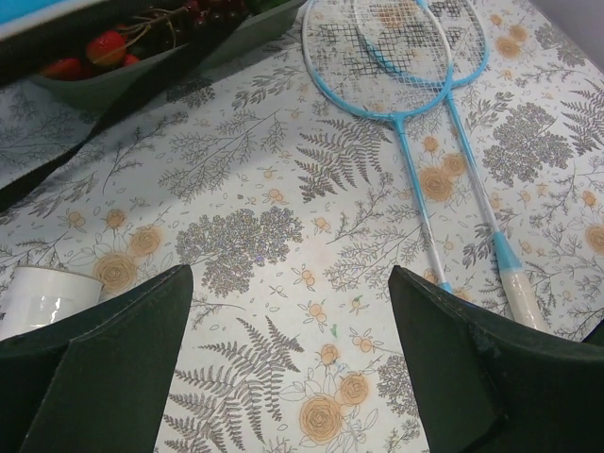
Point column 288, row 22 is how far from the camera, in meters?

0.455 meters

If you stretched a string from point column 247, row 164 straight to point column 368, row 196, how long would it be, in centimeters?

14.1 centimeters

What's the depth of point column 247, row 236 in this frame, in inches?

15.2 inches

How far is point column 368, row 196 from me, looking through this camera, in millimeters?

423 millimeters

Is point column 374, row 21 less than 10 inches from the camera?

No

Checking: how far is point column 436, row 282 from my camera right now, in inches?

15.8 inches

